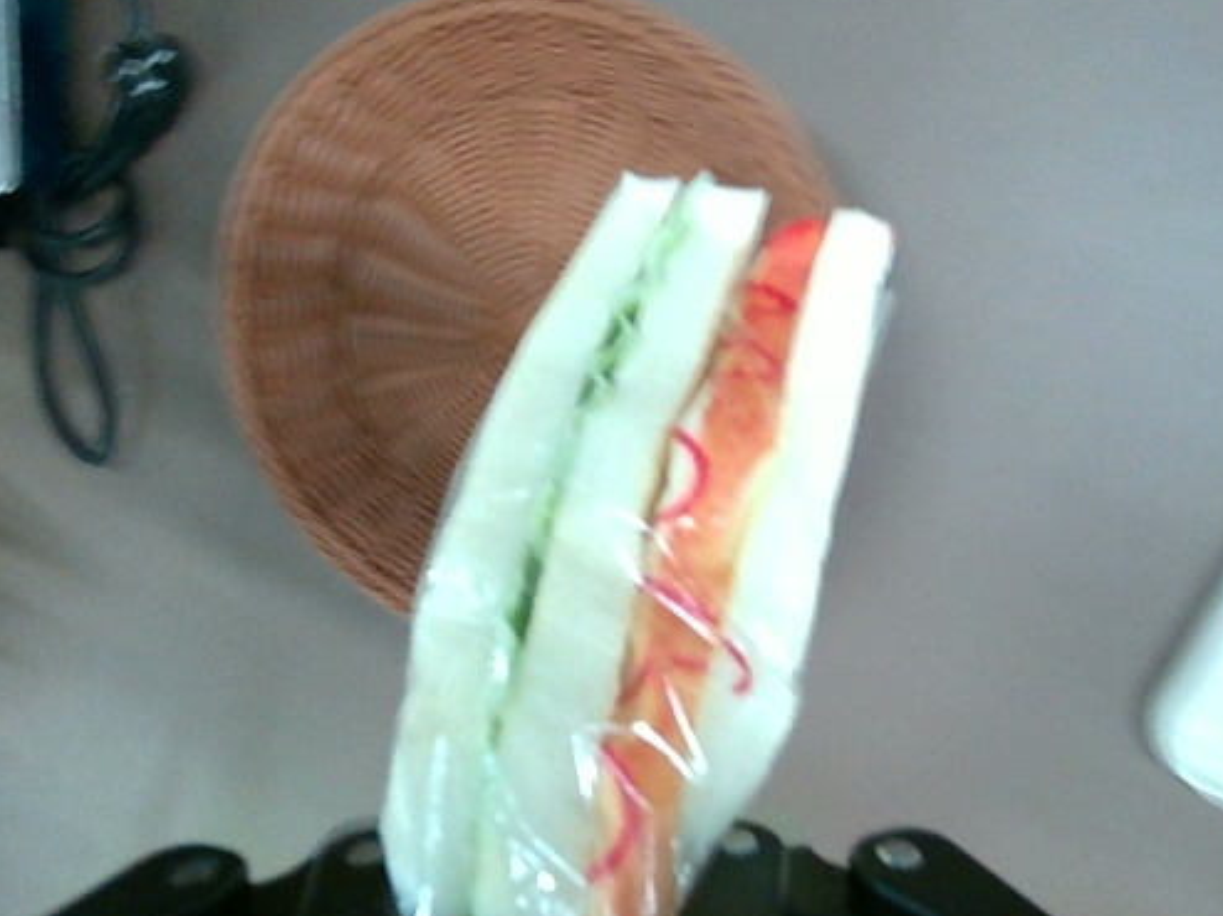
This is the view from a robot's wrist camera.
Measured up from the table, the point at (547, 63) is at 2.7 cm.
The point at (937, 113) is 0.0 cm above the table.
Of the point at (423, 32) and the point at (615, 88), the point at (615, 88) is lower.
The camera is 46.0 cm above the table.
